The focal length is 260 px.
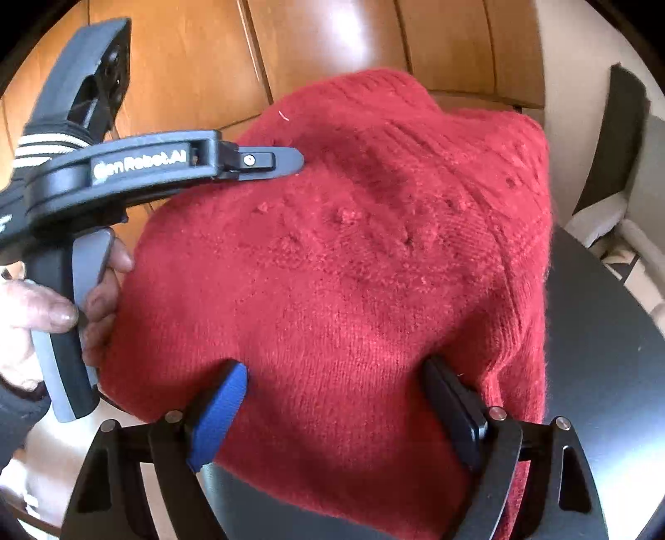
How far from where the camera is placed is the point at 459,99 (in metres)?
0.602

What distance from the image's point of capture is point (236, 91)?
1.604 ft

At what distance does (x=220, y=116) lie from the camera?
1.720 ft

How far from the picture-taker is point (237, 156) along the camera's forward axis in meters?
0.103

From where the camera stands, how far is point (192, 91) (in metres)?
0.450

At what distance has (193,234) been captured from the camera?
0.376 feet

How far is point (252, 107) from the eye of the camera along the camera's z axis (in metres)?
0.534

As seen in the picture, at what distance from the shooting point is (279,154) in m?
0.120
